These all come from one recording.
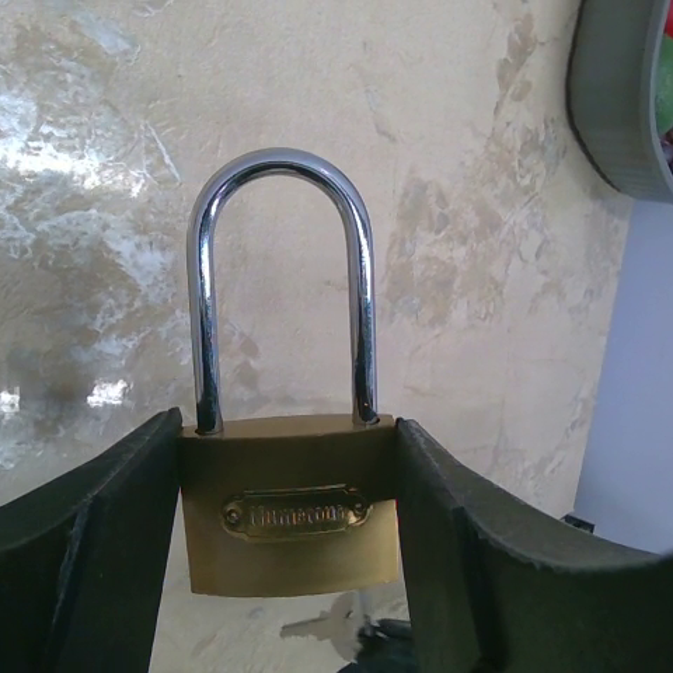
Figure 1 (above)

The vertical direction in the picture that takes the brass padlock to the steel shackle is up.
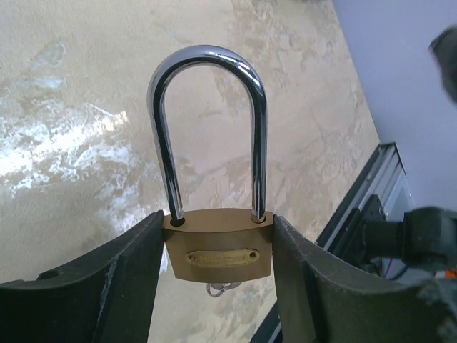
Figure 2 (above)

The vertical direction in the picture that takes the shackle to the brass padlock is down.
